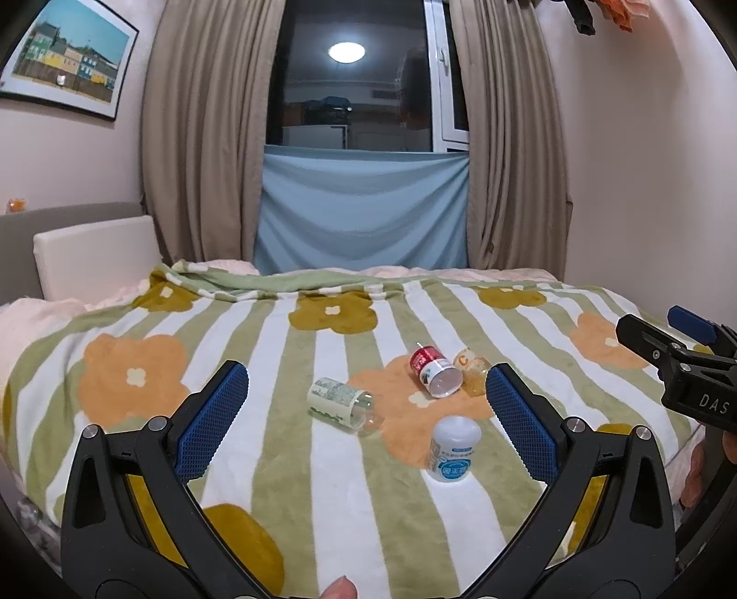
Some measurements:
**Question:** How far into the scene is pixel (408, 383), counting from the camera?
**Answer:** 51.5cm

**Question:** Give the depth of the blue cloth at (364, 212) relative to the camera.
**Answer:** 137.3cm

**Question:** The white cup at (452, 448) is how far from the camera?
**Answer:** 28.7cm

**Question:** What is the depth value of the amber cup at (473, 371)?
**Answer:** 46.8cm

**Question:** What is the depth value of the red-labelled cup at (433, 371)?
**Answer:** 46.6cm

**Question:** For the log: distance between the white cup at (452, 448) and the red-labelled cup at (433, 371)?
**Answer:** 18.6cm

**Question:** Camera-to-green label at (343, 402) range?
**Answer:** 39.3cm

**Question:** The striped flower blanket at (258, 369) or pixel (129, 261): which one is nearer the camera?
**Answer:** the striped flower blanket at (258, 369)

